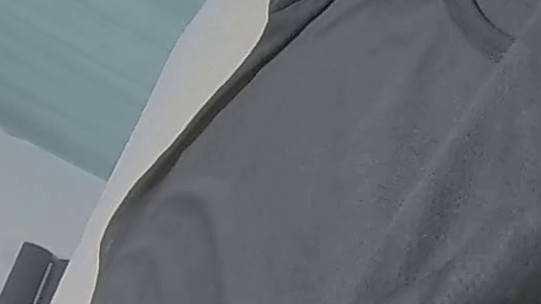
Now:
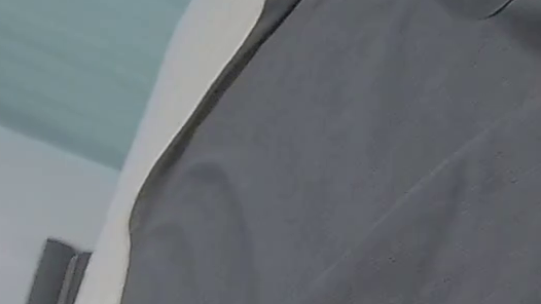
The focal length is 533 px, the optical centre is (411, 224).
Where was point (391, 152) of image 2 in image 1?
[399, 218]
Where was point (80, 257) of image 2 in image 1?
[57, 265]
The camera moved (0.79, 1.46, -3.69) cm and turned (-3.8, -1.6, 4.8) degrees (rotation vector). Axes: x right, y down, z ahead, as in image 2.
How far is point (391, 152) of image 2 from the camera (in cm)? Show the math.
In image 1: (399, 218)
Lens distortion: small
With the camera's turn undone = (399, 218) rotated by (3.8, 1.6, -4.8) degrees = (412, 183)
Disparity in y = 183 − 152 = 31 px
Pixels from centre = 183 − 224 = -41 px
Depth = (focal length × move down − pixels from centre × move ahead) / disparity = (533 × 1.46 − (-41) × (-3.69)) / 31 = (778.18 − 151.29) / 31 = 626.89 / 31 = 20.2 cm
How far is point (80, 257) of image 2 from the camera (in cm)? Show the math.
In image 1: (57, 265)
Lens distortion: too large to triangulate
Depth ≈ 228.5 cm
